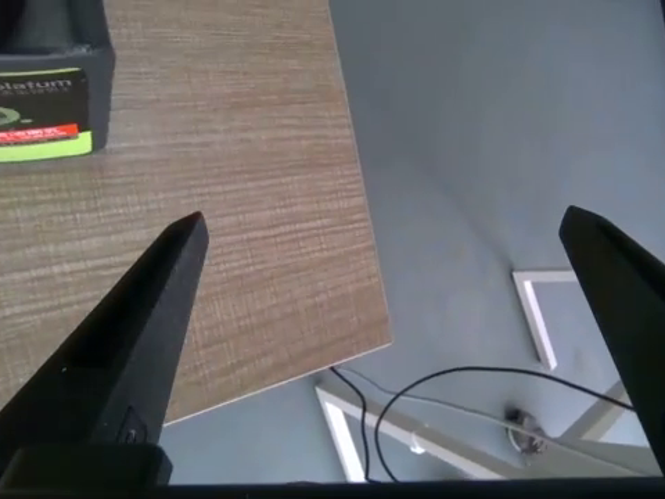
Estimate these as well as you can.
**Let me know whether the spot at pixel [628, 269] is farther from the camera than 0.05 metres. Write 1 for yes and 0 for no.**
1

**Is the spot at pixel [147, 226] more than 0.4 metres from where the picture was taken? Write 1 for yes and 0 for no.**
0

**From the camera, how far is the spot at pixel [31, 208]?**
0.177 metres

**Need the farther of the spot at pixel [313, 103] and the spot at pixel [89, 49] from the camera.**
the spot at pixel [313, 103]

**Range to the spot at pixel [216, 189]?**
0.211 metres

